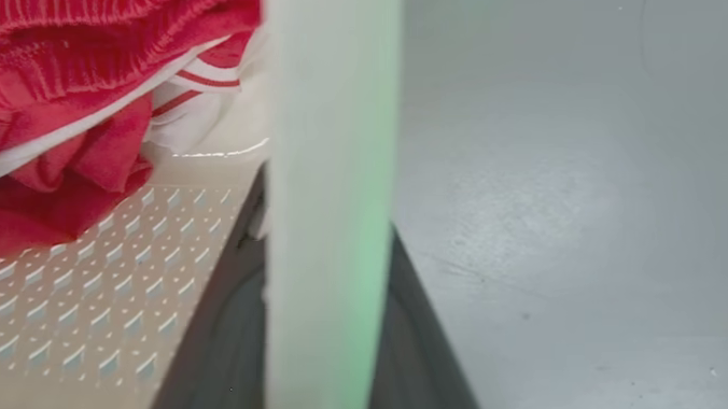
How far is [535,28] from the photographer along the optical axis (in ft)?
0.683

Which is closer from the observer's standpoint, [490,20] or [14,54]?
[14,54]

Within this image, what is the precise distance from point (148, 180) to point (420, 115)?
128mm

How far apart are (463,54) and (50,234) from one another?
0.185 metres

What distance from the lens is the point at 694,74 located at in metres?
0.213

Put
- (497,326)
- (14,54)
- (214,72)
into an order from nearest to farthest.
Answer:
(14,54), (214,72), (497,326)

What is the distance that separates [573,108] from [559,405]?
0.165 m

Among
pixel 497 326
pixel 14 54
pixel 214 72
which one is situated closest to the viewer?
pixel 14 54

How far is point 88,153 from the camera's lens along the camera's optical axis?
0.218 metres

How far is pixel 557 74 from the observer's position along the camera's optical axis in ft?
0.713

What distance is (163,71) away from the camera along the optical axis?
0.183m

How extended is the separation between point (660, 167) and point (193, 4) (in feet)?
0.651

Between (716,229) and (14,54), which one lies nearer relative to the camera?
(14,54)

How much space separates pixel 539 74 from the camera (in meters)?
0.218

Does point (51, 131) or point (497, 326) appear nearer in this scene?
point (51, 131)

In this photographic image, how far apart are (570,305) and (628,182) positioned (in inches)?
2.72

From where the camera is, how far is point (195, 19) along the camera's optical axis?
0.172m

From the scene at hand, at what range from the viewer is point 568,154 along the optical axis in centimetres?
23.5

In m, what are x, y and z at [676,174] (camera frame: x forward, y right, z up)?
(0.236, 0.130, 0.013)

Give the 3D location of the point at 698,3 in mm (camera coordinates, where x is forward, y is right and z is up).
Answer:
(199, 122, 74)

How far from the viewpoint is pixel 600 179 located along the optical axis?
0.240 metres

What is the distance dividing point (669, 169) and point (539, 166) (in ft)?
0.170

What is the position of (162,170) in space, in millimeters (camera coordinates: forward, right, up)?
(242, -95, 16)
